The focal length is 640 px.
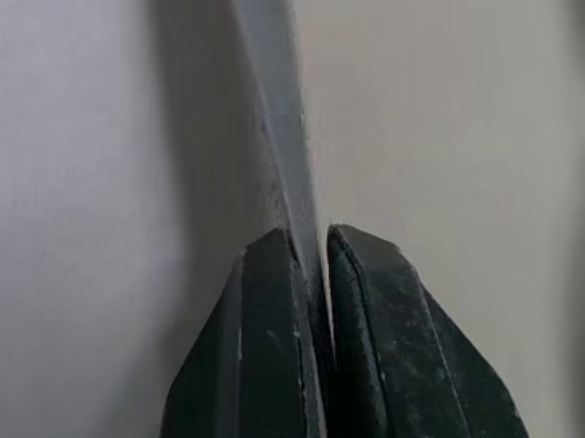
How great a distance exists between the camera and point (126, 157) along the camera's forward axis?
0.109 m

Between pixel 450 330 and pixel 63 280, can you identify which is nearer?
pixel 450 330

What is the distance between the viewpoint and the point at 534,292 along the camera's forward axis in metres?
0.115

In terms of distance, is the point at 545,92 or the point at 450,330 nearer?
the point at 450,330

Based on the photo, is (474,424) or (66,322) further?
(66,322)

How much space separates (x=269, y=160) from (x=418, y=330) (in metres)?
0.045

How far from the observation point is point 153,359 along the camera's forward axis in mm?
98

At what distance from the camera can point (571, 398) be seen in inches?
4.42

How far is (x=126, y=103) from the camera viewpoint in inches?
4.33

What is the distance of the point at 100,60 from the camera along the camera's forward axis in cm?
11.1

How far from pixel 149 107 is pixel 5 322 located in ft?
0.141

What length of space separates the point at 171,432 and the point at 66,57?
0.077 meters

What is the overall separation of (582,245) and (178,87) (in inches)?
3.03

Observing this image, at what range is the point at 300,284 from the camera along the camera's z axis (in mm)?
82

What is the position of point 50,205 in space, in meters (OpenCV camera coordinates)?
(-0.042, -0.002, 0.107)

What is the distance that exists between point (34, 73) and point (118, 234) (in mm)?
35

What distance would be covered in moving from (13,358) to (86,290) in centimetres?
1.5

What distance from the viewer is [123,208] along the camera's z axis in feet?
0.354

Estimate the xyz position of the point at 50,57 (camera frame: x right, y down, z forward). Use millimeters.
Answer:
(-44, -30, 112)

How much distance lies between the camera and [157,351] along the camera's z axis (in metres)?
0.098

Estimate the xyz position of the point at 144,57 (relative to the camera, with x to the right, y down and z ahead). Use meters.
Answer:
(-0.027, -0.029, 0.111)
